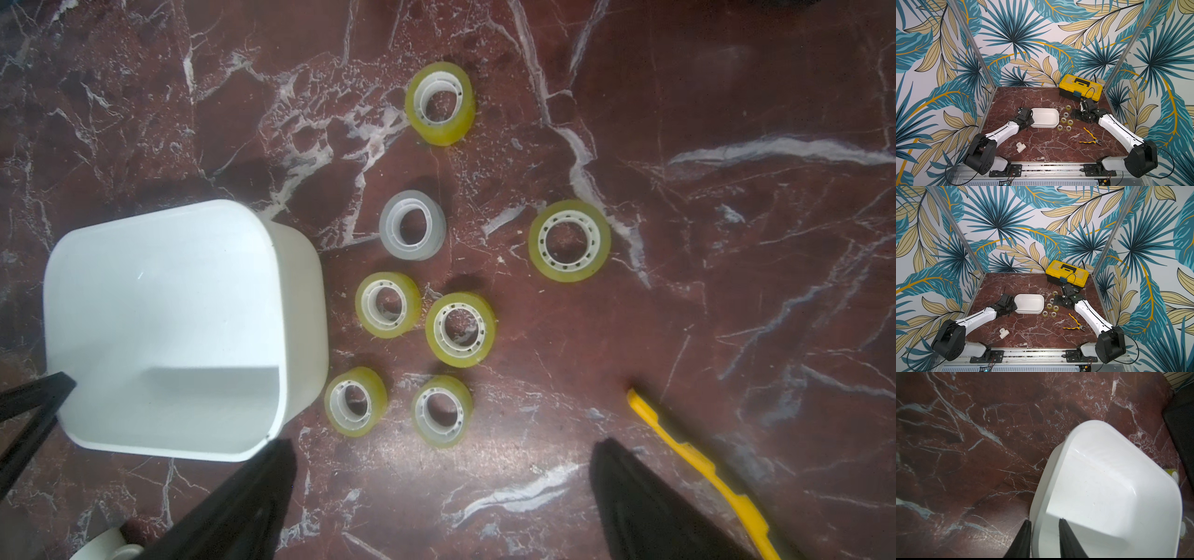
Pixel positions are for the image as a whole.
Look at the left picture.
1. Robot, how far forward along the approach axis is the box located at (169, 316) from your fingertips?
19.8 cm
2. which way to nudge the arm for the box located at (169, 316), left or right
Left
